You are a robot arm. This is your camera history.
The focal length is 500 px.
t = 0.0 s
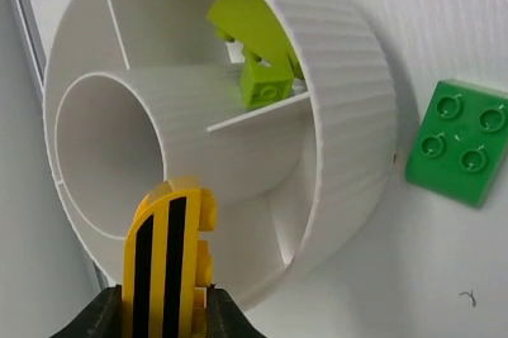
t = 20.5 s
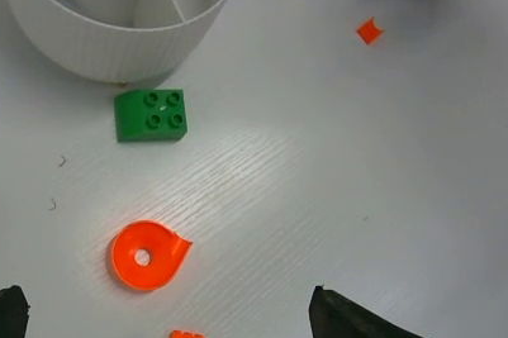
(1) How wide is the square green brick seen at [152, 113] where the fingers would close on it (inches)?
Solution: around 1.4 in
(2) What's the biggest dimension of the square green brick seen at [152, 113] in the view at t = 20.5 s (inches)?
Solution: around 2.0 in
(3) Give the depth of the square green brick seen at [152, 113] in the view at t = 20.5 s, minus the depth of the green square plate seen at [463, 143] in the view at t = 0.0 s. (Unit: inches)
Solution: 6.0 in
